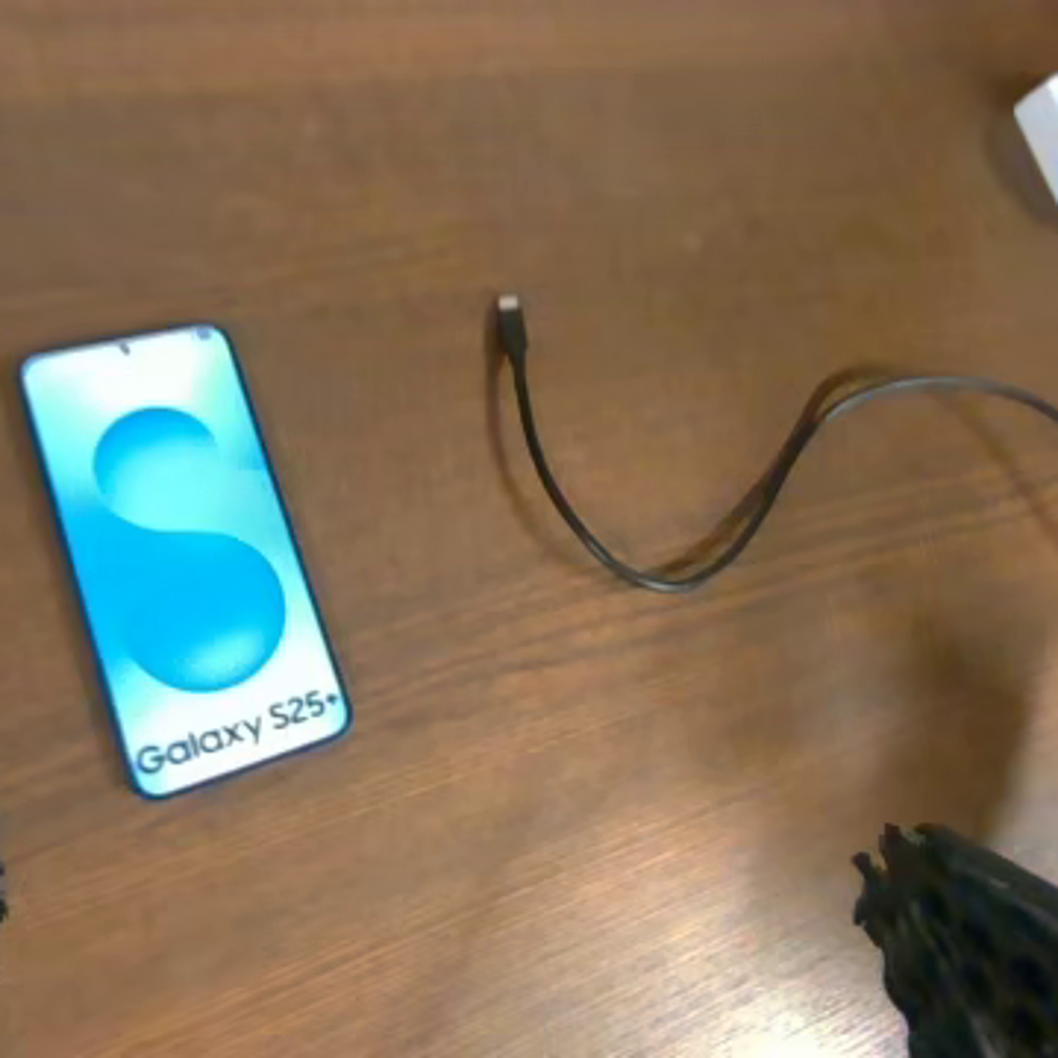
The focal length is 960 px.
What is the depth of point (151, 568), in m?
0.326
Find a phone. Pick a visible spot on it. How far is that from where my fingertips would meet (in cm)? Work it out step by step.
Where the fingertips would meet: at (441, 868), depth ≈ 9.5 cm
Phone: at (218, 662), depth ≈ 32.4 cm
Forward = object depth - fingertip depth = 32.4 - 9.5 = 22.9 cm
Right of the fingertips ≈ -7.8 cm
Down from the fingertips ≈ 1.1 cm
Straight-line distance = sqrt(forward^2 + right^2 + down^2) = sqrt(22.9^2 + (-7.8)^2 + 1.1^2) = 24.2 cm
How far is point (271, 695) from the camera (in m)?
0.326
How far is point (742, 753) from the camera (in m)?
0.385
